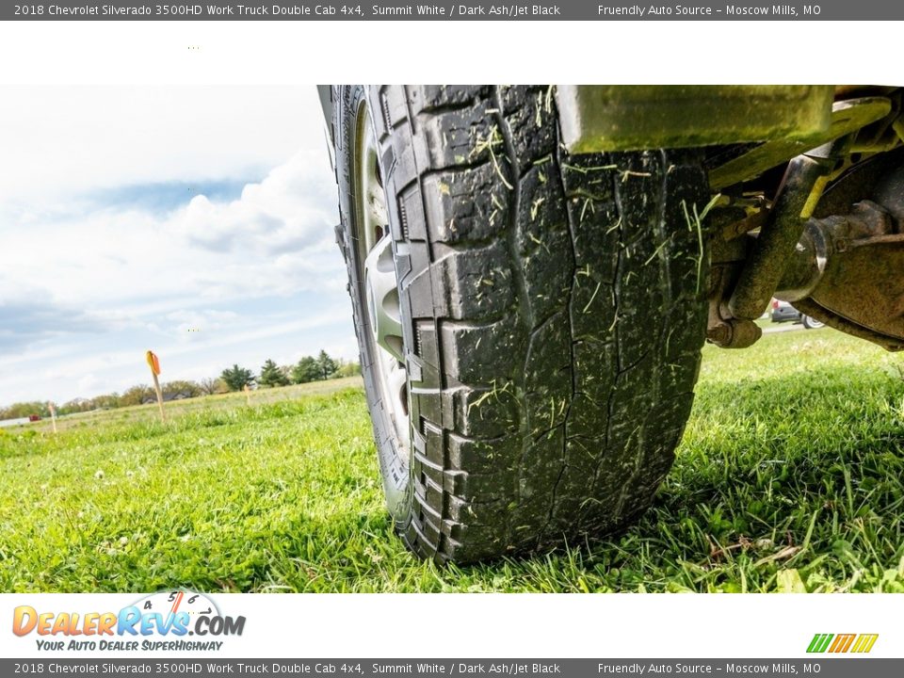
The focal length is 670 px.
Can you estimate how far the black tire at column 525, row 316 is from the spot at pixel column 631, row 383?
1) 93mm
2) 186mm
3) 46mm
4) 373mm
2)
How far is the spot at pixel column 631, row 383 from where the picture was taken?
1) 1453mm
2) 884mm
2)
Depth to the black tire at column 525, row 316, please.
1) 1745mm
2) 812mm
2)
